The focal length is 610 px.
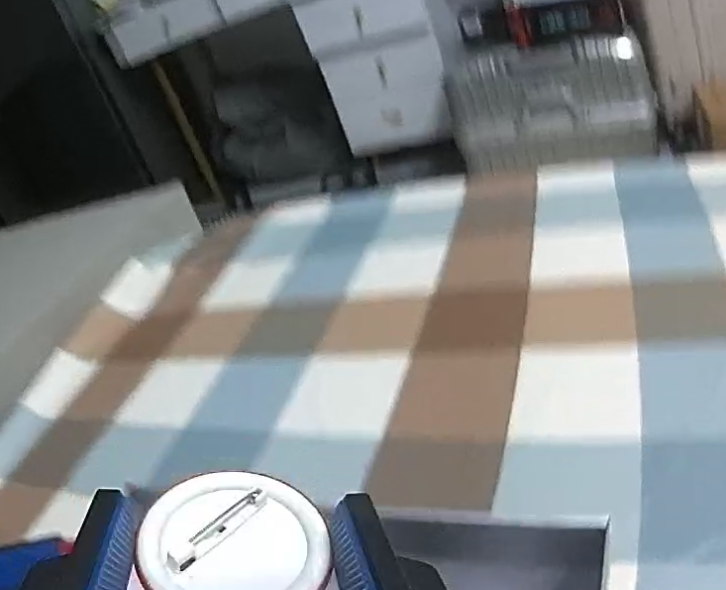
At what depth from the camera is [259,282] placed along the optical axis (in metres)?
0.48

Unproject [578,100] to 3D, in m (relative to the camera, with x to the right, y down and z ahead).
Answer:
(0.482, -0.421, 1.231)

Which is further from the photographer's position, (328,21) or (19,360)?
(328,21)

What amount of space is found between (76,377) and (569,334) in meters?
0.36

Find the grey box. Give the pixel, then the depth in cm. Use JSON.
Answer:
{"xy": [557, 547], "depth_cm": 16.4}

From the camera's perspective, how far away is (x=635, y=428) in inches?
10.00

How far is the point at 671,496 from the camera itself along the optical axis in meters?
0.22

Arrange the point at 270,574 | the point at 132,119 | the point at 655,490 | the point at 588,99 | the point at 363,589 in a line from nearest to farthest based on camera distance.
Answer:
the point at 363,589
the point at 270,574
the point at 655,490
the point at 588,99
the point at 132,119

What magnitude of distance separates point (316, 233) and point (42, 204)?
6.713 feet

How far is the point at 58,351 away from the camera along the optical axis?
18.05 inches

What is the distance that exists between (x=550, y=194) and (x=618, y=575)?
31.8cm

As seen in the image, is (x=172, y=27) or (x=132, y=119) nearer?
(x=172, y=27)

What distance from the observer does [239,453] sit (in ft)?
1.04

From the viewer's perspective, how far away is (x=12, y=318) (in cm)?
46.7

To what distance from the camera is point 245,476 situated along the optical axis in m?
0.14

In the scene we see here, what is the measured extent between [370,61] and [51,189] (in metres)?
1.32

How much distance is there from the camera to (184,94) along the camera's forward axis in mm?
1952

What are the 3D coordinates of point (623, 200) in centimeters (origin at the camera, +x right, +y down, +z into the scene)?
(19.4, -7.1, 42.0)
